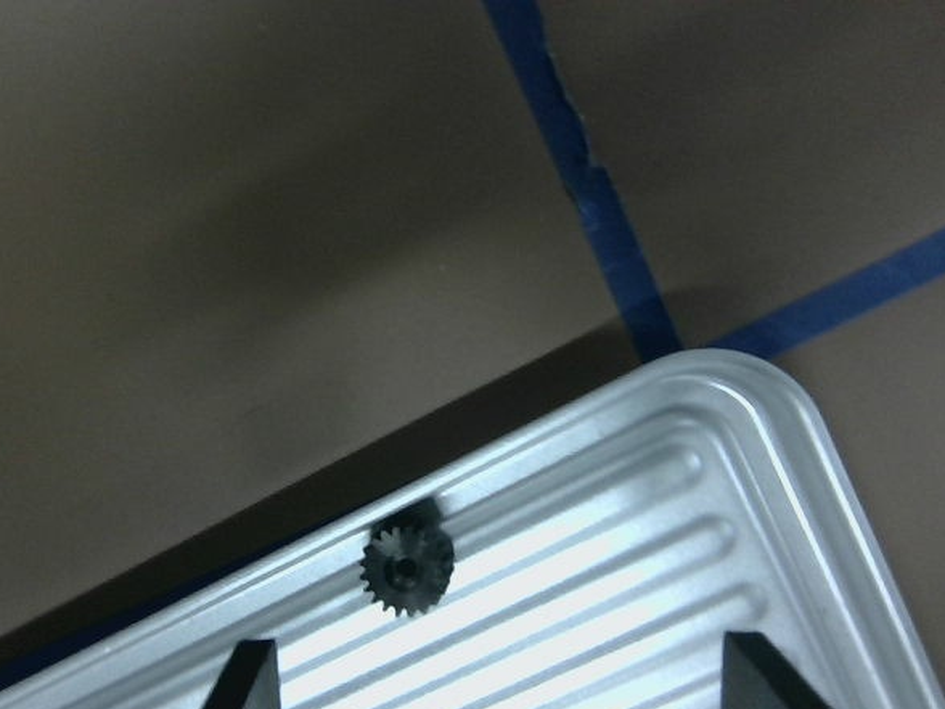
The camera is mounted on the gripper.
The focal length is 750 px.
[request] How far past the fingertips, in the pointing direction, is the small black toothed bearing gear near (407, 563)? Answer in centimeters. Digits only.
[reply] 2.1
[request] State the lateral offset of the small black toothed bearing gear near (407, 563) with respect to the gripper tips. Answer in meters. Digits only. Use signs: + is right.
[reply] -0.020
